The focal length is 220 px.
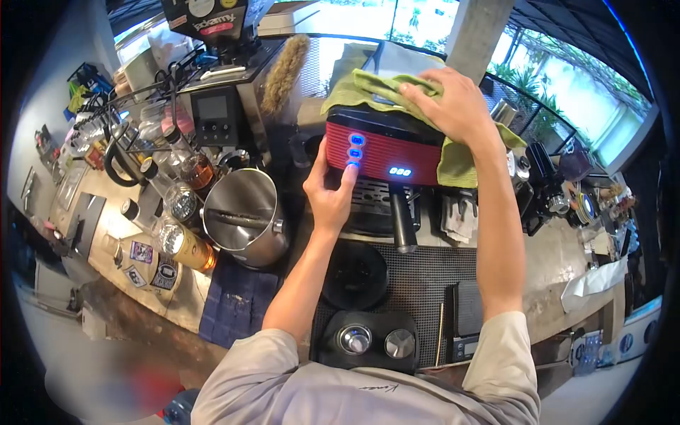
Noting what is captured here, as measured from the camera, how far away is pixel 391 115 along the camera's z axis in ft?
0.82

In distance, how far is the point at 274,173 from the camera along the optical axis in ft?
1.63

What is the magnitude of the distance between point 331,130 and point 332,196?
0.10 meters

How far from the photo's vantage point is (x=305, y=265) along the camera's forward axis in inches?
13.58

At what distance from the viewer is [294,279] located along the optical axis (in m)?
0.35

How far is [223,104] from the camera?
0.29 m

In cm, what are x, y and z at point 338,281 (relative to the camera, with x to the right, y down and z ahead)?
(-0.7, 15.5, 45.7)

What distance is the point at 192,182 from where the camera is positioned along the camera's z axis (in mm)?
357

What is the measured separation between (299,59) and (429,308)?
535mm

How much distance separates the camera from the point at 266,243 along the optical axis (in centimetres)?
37.8

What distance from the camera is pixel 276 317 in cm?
33.7

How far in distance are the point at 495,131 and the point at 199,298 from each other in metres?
0.63

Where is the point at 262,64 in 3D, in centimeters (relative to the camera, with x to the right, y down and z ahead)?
(-13.4, -24.8, 29.2)

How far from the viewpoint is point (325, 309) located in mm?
420

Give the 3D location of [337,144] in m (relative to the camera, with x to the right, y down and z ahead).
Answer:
(-0.005, -0.090, 0.288)
